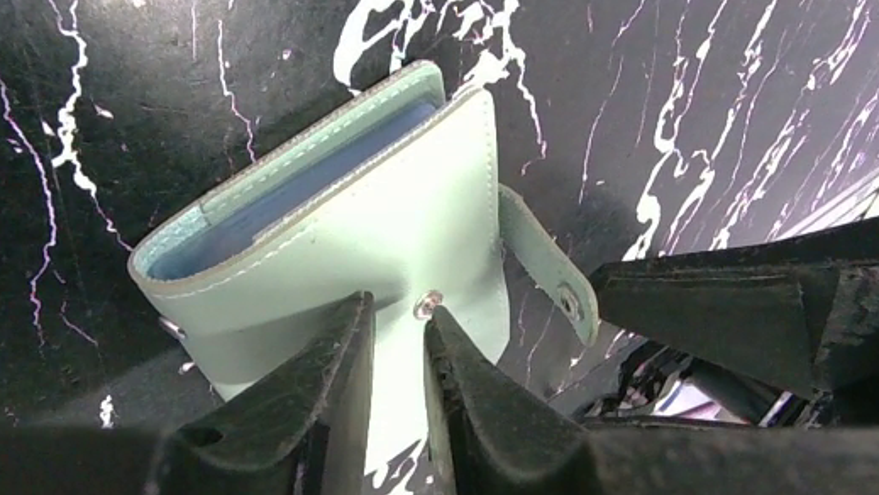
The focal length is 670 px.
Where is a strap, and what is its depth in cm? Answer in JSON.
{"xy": [529, 241], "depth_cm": 16.5}
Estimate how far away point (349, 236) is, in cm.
12.7
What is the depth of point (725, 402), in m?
0.42
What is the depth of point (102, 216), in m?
0.11
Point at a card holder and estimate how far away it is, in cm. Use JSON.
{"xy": [383, 202], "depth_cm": 12.7}
